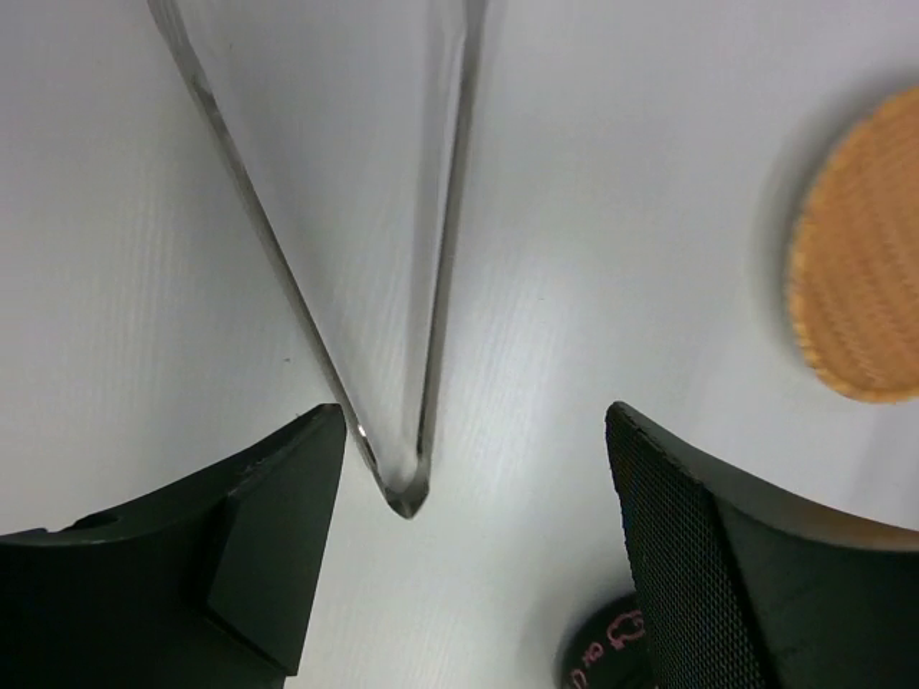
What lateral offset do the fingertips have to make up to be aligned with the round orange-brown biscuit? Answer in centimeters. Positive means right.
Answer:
+21.4
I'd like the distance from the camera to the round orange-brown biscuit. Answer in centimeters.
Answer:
31.0
